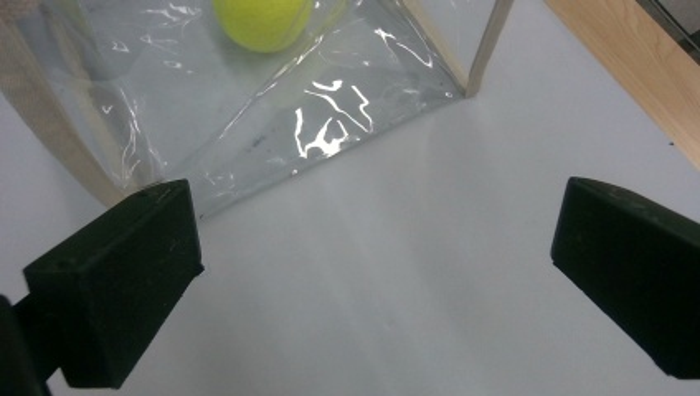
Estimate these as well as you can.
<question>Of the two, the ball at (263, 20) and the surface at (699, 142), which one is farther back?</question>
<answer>surface at (699, 142)</answer>
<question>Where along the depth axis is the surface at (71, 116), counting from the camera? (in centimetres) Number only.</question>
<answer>24</answer>
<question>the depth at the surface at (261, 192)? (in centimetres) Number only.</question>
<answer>24</answer>
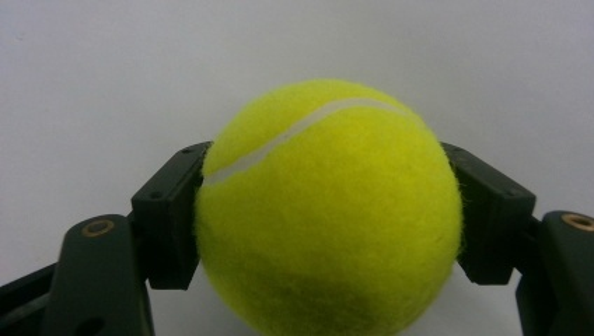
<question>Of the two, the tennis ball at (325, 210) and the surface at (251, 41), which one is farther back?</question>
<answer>surface at (251, 41)</answer>
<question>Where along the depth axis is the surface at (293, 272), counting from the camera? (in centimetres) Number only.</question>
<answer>6</answer>
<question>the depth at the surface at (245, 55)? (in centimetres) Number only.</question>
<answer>13</answer>
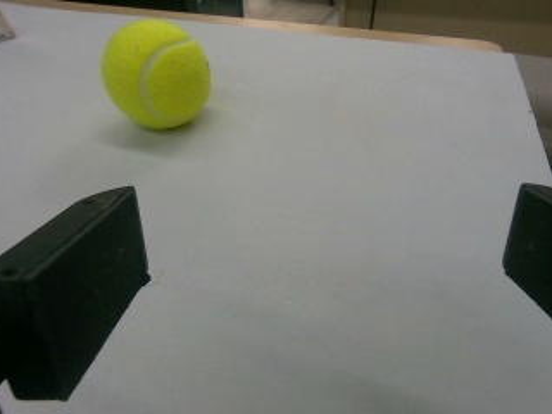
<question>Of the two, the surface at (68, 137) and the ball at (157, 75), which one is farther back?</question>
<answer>surface at (68, 137)</answer>
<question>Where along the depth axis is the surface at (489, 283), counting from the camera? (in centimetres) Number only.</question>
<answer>16</answer>
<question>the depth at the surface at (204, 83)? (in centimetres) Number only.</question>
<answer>25</answer>
